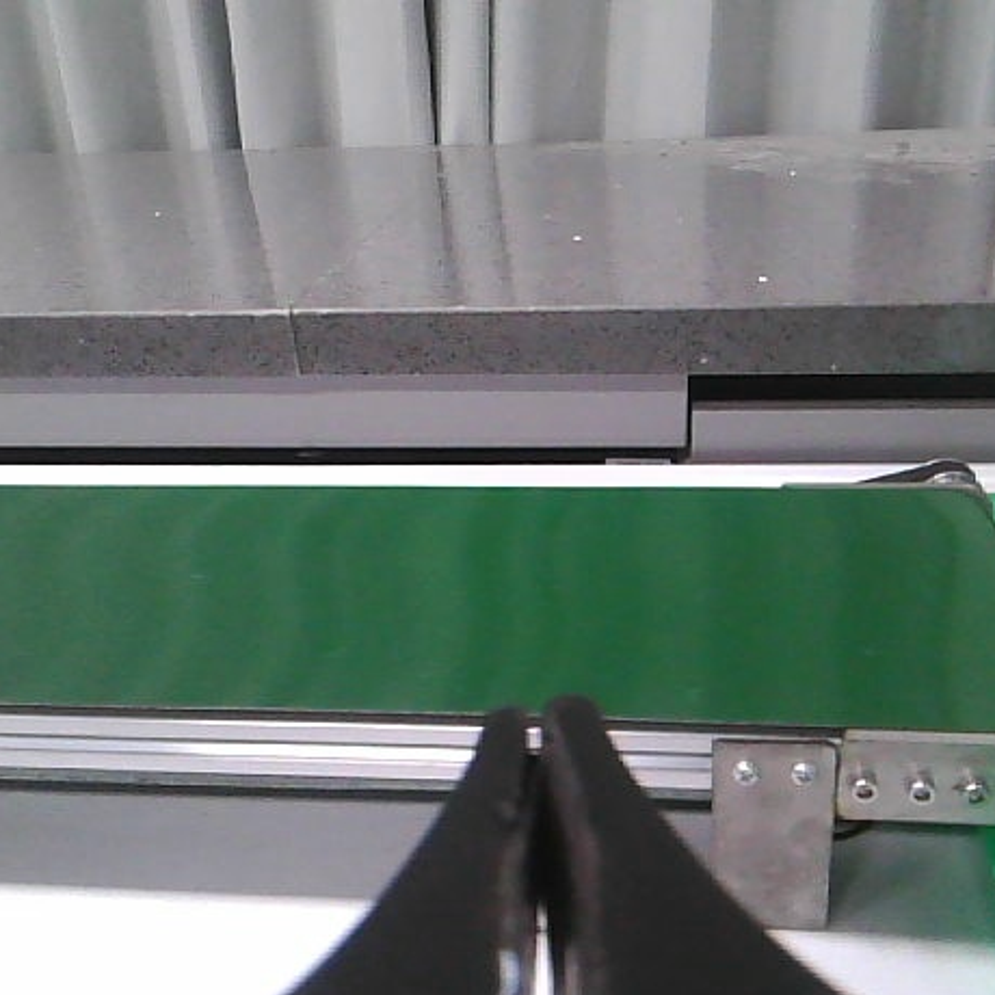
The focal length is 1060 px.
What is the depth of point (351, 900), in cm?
34.2
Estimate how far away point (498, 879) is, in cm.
7.9
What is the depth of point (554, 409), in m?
0.623
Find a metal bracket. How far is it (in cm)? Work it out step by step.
Pixel: (775, 784)
Edge pixels: (714, 829), (830, 836)
Span in the image = √((830 − 714)² + (836 − 829)²) = 116 px
True span ≈ 3.3 cm
Distance = focal length × true span / span in the image = 1060 × 3.3 / 116 = 30.2 cm
